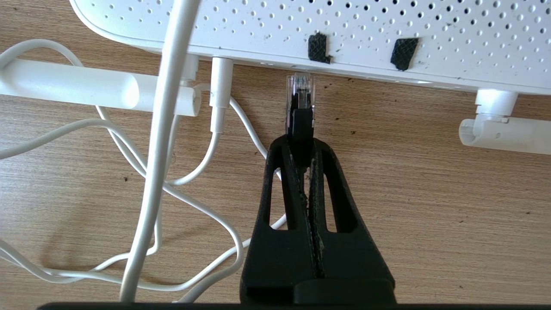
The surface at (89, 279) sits 162mm from the camera.
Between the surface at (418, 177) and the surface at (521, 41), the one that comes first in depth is the surface at (521, 41).
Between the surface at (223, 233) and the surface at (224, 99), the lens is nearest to the surface at (224, 99).
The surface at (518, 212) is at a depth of 154mm.
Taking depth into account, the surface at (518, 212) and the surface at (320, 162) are 131mm apart.
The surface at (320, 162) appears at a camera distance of 107mm.
